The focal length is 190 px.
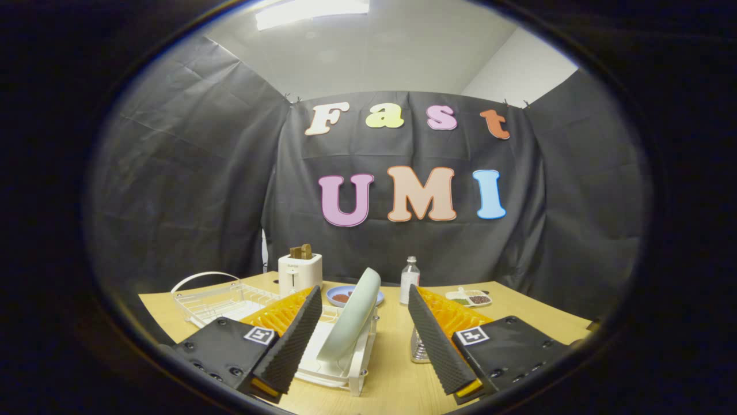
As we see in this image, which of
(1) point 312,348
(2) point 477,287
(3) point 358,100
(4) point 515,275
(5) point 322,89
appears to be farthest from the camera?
(5) point 322,89

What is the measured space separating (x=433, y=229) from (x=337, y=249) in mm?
529

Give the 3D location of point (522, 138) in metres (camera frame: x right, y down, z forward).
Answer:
(1.123, -0.657, 0.952)

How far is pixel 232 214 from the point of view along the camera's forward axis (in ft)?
2.457

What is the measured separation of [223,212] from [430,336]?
3.166 ft

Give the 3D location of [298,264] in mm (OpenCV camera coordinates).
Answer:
(-228, 175, 533)

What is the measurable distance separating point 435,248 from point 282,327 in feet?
3.220

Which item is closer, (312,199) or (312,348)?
(312,348)

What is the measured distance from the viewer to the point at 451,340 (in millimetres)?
66

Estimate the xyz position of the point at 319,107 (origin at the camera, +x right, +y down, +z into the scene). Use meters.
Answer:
(-0.344, -0.810, 1.012)

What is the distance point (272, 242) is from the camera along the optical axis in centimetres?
96.5

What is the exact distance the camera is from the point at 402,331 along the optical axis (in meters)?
0.396

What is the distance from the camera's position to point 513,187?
3.133ft

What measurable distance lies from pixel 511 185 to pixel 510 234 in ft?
1.218

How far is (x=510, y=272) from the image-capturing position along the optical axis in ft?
2.881

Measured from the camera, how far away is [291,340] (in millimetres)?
66

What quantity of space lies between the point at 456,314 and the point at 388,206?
90.3 centimetres

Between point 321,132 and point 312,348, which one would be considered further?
point 321,132

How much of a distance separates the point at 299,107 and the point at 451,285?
1603mm

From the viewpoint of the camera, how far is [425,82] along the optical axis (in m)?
1.532

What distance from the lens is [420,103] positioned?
39.58 inches

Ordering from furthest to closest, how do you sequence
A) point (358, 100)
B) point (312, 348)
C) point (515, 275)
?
point (358, 100) → point (515, 275) → point (312, 348)
